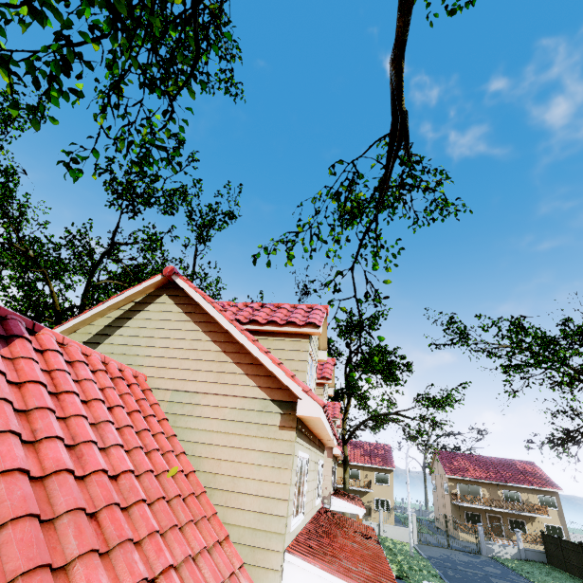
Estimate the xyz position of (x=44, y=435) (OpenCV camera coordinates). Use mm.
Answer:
(-2724, 1594, 3344)

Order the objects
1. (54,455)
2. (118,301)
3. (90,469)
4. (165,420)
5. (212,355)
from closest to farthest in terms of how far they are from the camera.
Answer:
(54,455)
(90,469)
(165,420)
(212,355)
(118,301)

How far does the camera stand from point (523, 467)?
1657 inches

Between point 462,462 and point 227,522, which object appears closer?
point 227,522

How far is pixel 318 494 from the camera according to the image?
36.7 feet

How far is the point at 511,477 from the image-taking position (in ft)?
131

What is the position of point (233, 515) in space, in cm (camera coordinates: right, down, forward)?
(-107, 417, 560)

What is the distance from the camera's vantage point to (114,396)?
526 centimetres

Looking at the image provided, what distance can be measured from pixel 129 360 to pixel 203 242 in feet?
67.8

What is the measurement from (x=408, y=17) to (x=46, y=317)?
3141cm

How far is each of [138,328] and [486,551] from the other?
39.7 meters

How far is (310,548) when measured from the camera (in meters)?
5.89

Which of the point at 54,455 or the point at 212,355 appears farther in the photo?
the point at 212,355

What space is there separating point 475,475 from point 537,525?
780cm

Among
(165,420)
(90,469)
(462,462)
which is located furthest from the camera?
(462,462)

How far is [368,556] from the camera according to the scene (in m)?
6.88

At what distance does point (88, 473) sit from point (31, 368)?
5.08ft

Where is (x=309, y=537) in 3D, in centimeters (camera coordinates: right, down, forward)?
(40, 549, 669)

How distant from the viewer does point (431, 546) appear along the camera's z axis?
97.8 ft

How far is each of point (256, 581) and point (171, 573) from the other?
2367mm

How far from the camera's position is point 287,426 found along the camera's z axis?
6227 mm

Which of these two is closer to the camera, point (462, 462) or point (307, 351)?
point (307, 351)

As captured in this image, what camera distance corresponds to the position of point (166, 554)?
365 cm
